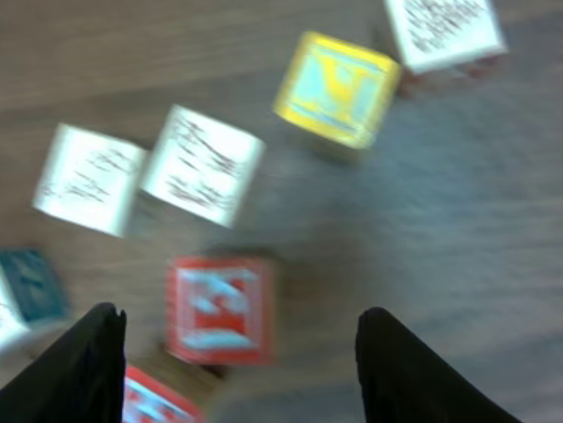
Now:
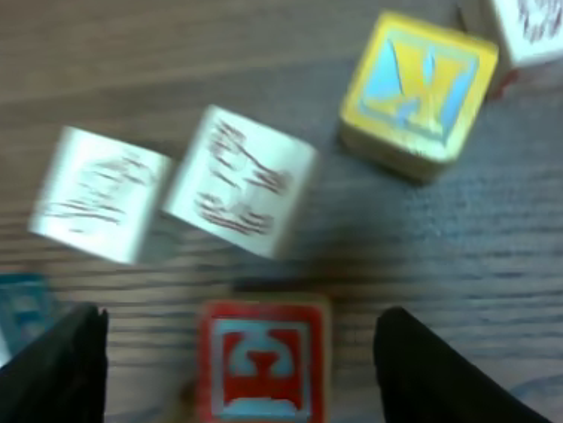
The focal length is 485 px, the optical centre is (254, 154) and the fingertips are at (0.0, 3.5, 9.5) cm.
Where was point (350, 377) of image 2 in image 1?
[296, 322]
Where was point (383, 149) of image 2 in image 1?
[314, 139]
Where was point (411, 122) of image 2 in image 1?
[332, 118]
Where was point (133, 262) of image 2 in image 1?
[117, 232]
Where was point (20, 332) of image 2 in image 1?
[27, 295]
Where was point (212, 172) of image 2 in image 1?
[179, 159]
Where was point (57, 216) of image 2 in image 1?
[54, 197]
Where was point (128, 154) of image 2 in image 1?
[112, 147]
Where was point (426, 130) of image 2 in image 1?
[344, 123]
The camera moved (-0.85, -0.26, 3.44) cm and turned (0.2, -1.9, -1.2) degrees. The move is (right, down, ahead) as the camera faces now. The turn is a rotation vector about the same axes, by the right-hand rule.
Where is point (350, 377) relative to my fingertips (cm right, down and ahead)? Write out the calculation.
Same point in image 1: (296, 322)
Lens distortion: small
Without the rotation = (296, 322) rotated by (-0.2, 1.9, 1.2) degrees = (309, 325)
Parallax in y = 325 - 377 = -52 px
Pixels from centre = 325 - 154 = 171 px
Depth = (focal length × move down - pixels from centre × move ahead) / parallax = (485 × (-0.26) - 171 × 3.44) / (-52) = (-126.1 - 588.24) / (-52) = -714.34 / (-52) = 13.7 cm
Right of the camera = (x - centre x) × depth / focal length = (350 - 254) × 13.7 / 485 = 2.7 cm
Down from the camera = (y - centre y) × depth / focal length = (377 - 154) × 13.7 / 485 = 6.3 cm
From the fingertips = (right, down, depth) - fingertips = (2.7, 6.3, 13.7) - (0.0, 3.5, 9.5) = (2.7, 2.8, 4.2) cm
Would closing now pinch that exact spot? no
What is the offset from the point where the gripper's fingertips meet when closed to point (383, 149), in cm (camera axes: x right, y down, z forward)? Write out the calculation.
Same point in image 1: (314, 139)
Lens distortion: small
Without the rotation = (314, 139) rotated by (-0.2, 1.9, 1.2) degrees = (331, 142)
Parallax in x = 331 - 383 = -52 px
Pixels from centre = 331 - 254 = 77 px
Depth = (focal length × move right - pixels from centre × move ahead) / parallax = (485 × (-0.85) - 77 × 3.44) / (-52) = (-412.25 - 264.88) / (-52) = -677.13 / (-52) = 13.0 cm
Right of the camera = (x - centre x) × depth / focal length = (383 - 254) × 13.0 / 485 = 3.5 cm
Down from the camera = (y - centre y) × depth / focal length = (149 - 154) × 13.0 / 485 = -0.1 cm
From the fingertips = (right, down, depth) - fingertips = (3.5, -0.1, 13.0) - (0.0, 3.5, 9.5) = (3.5, -3.6, 3.5) cm
Would closing now pinch that exact spot? no
